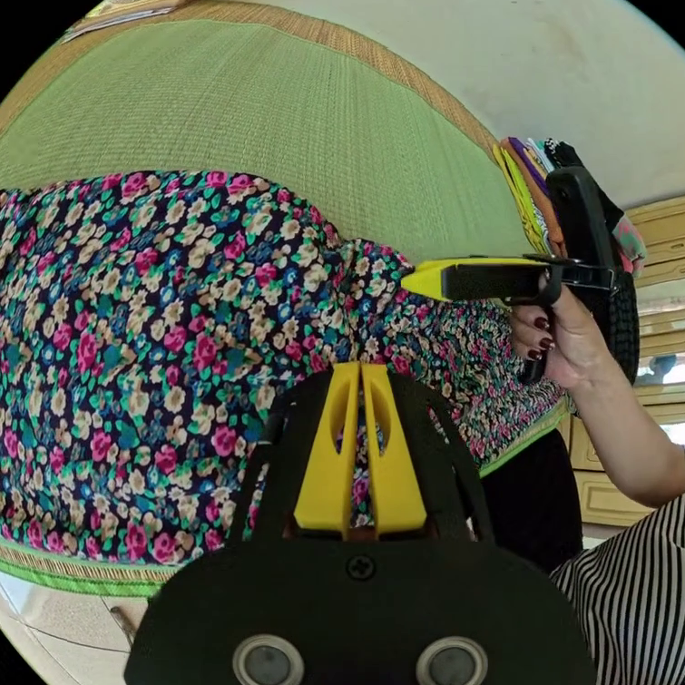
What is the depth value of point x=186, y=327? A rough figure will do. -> 18cm.
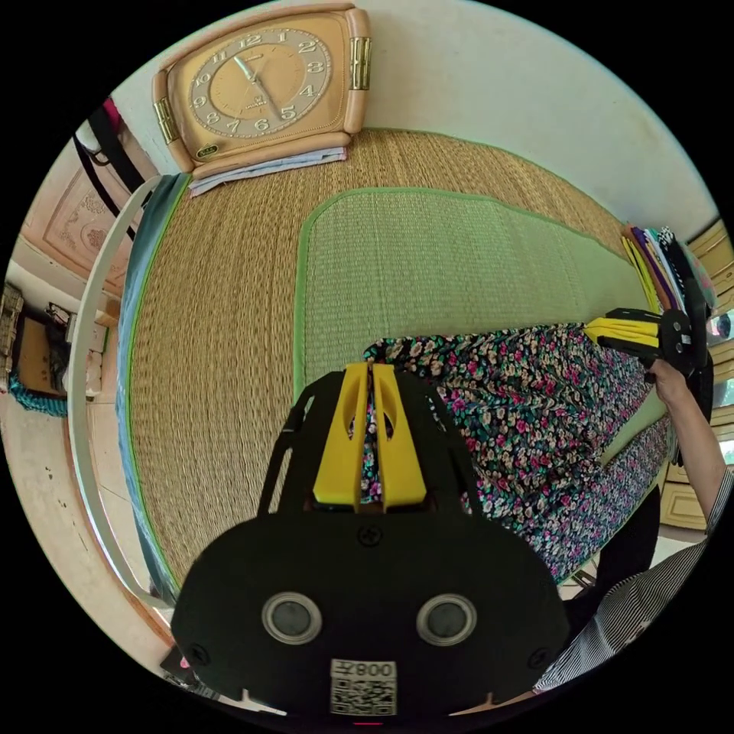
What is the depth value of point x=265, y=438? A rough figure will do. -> 23cm.
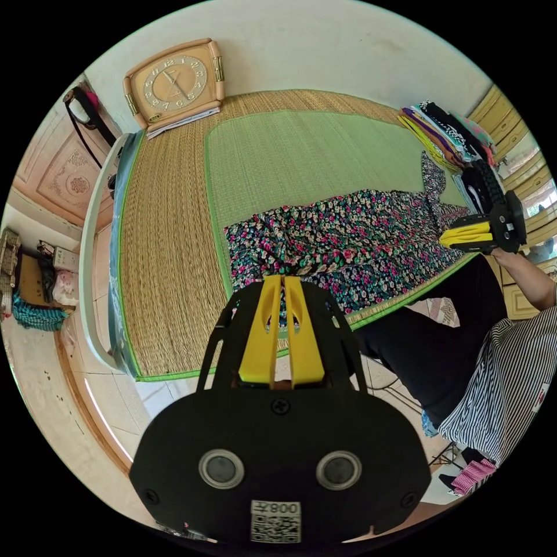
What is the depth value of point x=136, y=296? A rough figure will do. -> 33cm.
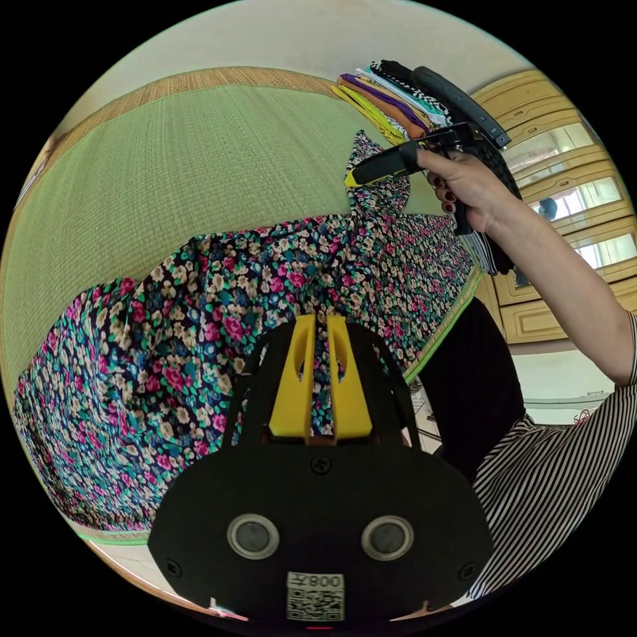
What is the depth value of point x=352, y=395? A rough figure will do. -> 7cm.
